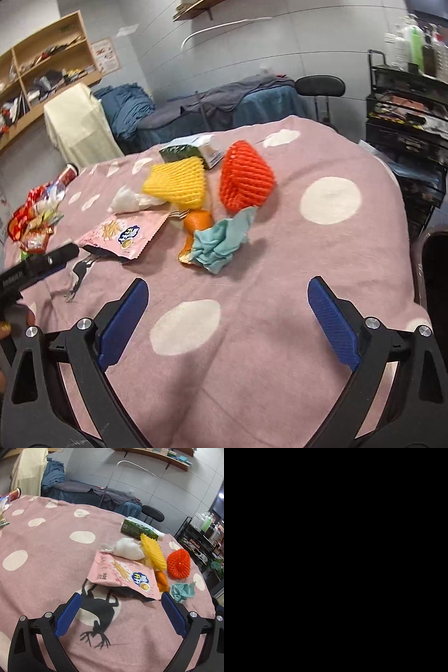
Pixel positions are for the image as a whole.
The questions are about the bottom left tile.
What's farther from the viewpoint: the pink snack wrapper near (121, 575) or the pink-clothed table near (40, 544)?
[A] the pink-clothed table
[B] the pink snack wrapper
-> [A]
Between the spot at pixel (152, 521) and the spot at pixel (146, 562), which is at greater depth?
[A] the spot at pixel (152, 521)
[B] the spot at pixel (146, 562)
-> [A]
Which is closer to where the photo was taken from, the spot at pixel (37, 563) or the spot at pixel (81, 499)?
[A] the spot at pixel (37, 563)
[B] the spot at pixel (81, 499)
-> [A]
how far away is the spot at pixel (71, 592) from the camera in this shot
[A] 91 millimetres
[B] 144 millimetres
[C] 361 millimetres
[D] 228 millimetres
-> [B]
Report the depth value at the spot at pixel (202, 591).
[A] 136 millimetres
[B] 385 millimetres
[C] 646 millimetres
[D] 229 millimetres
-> [D]
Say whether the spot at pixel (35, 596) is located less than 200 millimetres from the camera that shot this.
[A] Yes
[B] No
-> [A]
